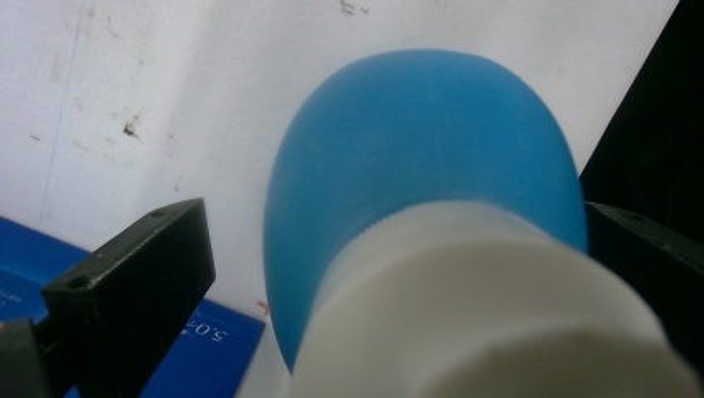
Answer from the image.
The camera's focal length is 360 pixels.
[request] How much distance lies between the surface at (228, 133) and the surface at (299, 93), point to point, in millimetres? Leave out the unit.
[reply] 48
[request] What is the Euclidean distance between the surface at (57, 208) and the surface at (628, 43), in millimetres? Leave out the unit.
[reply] 348
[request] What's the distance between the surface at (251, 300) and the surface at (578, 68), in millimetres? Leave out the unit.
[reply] 239
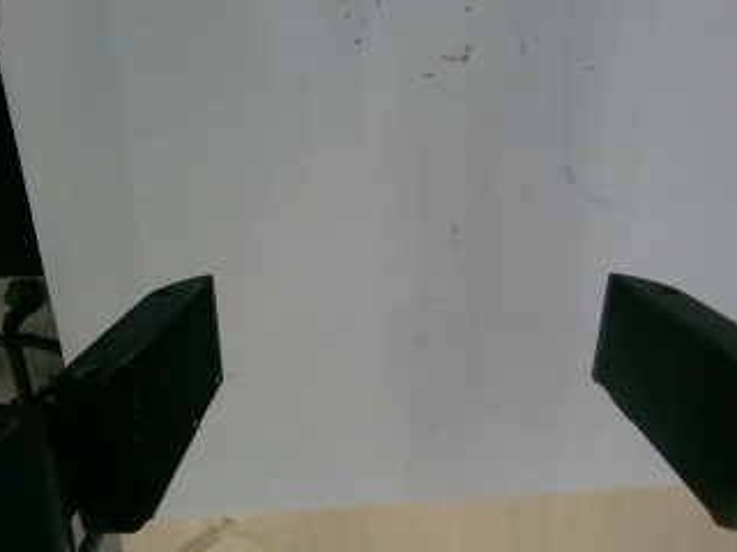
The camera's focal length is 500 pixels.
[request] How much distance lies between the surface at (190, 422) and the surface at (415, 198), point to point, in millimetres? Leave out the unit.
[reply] 217
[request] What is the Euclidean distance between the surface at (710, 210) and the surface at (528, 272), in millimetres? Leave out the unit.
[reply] 113
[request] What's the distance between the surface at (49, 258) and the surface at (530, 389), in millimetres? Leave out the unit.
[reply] 300
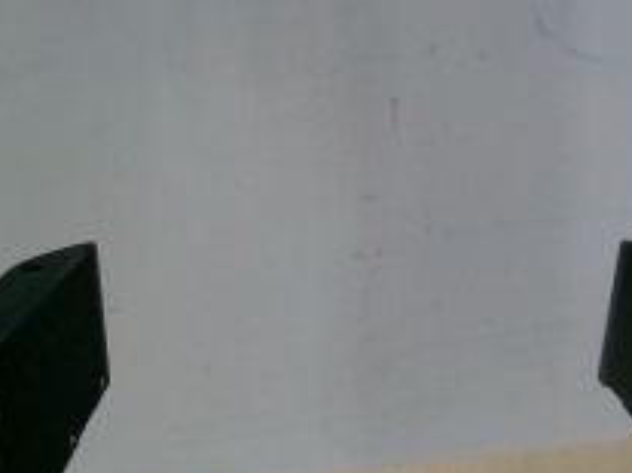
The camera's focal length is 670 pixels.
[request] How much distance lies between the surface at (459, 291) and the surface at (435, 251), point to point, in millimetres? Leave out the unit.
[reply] 24
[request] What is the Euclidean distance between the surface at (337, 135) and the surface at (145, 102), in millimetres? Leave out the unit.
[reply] 86
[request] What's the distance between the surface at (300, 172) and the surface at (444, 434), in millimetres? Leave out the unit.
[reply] 156
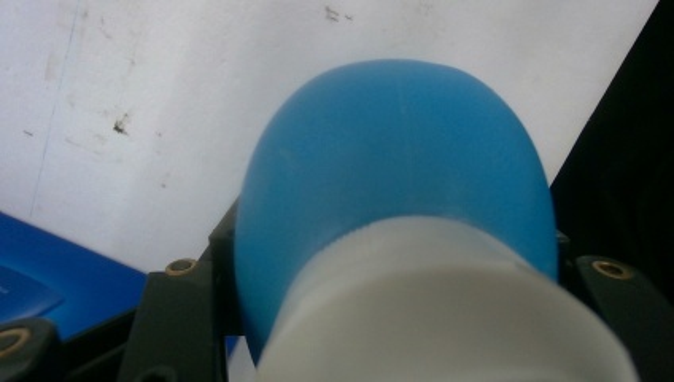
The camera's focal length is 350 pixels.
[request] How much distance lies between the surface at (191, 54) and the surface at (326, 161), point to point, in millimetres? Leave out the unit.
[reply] 157
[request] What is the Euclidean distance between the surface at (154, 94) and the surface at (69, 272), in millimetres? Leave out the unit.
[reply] 116
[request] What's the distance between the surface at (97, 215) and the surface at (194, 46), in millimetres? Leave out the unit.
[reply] 125
